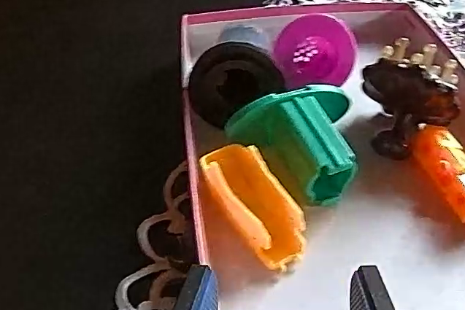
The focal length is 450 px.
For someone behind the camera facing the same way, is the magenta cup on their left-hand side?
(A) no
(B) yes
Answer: (A) no
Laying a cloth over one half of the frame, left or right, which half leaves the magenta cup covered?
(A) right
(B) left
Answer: (A) right
